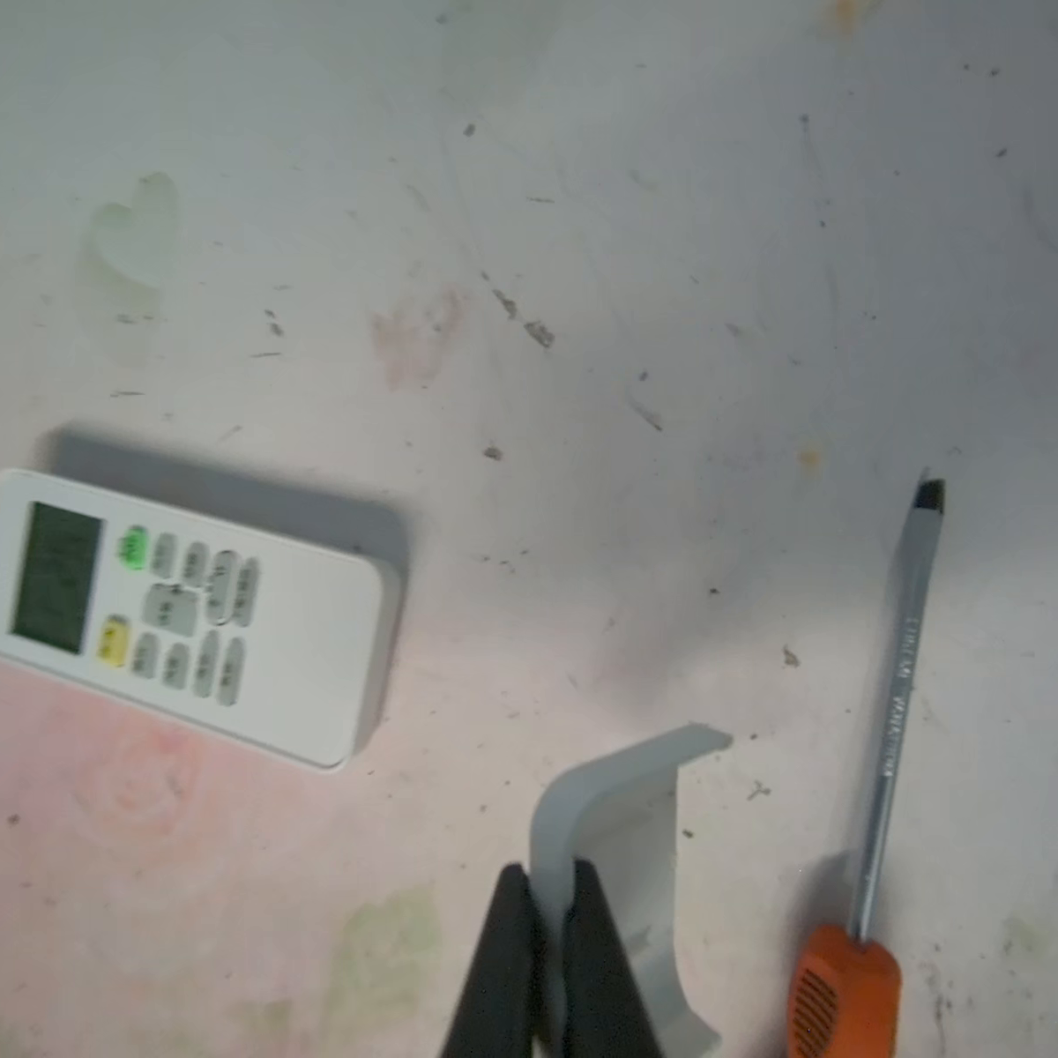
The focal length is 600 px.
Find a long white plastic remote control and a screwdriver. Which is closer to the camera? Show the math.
Long white plastic remote control: pixel (229, 626), depth ~ 16.2 cm
Screwdriver: pixel (846, 982), depth ~ 12.8 cm
Compare the depths: 12.8 < 16.2
Answer: screwdriver
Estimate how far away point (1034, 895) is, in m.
0.136
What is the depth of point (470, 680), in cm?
16.4
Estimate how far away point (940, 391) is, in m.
0.140
